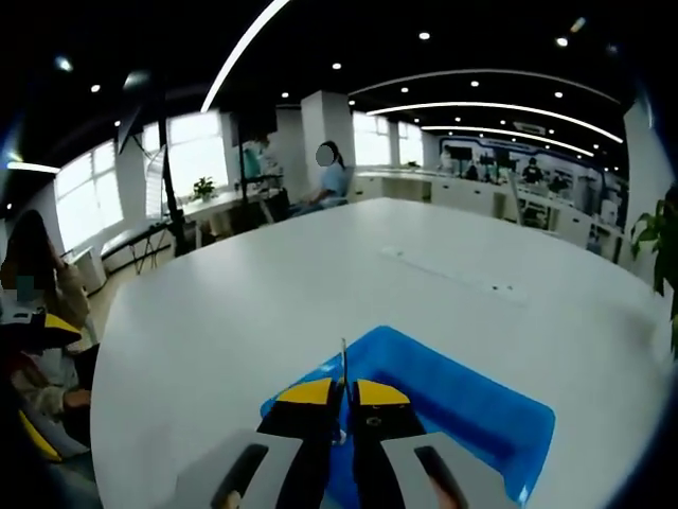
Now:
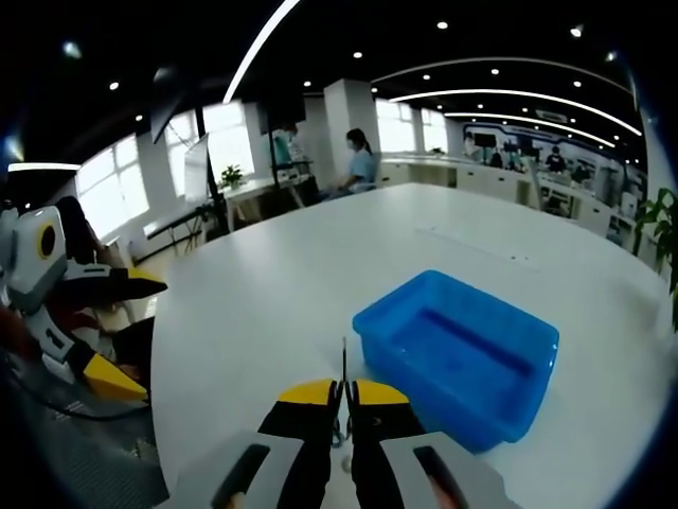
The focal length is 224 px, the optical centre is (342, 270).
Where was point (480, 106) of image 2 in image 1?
[457, 119]
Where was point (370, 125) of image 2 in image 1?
[345, 138]
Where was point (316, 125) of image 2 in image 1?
[291, 137]
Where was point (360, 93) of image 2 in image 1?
[337, 106]
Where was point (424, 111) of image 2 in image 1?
[401, 125]
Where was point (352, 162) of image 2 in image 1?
[324, 176]
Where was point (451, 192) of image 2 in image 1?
[427, 208]
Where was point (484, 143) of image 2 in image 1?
[460, 156]
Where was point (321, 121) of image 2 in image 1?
[297, 133]
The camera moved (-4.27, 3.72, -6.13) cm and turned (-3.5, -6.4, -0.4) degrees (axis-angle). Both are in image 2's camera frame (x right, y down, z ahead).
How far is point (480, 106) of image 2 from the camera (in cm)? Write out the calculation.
In image 1: (457, 119)
Lens distortion: too large to triangulate
Estimated depth ≈ 352.8 cm
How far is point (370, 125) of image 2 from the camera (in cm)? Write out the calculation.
In image 1: (345, 138)
Lens distortion: too large to triangulate
Estimated depth ≈ 335.1 cm
